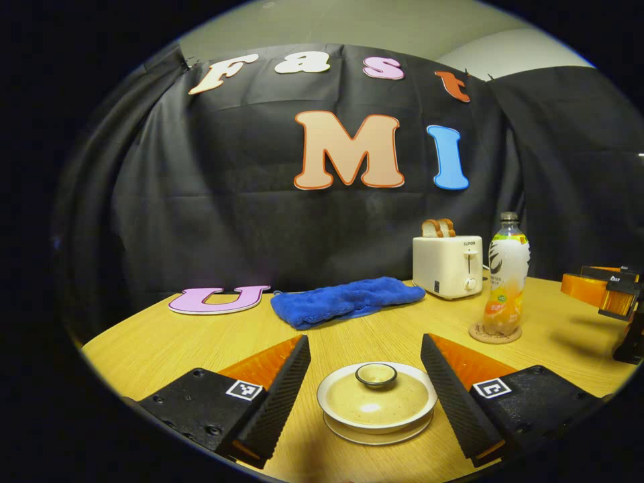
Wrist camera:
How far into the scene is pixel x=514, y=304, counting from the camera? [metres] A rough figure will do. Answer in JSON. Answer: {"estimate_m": 0.18}
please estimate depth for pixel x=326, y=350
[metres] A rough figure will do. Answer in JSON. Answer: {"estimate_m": 0.28}
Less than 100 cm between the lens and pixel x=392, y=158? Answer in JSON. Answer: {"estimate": true}
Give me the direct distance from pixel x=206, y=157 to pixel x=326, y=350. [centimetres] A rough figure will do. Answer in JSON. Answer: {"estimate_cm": 71}
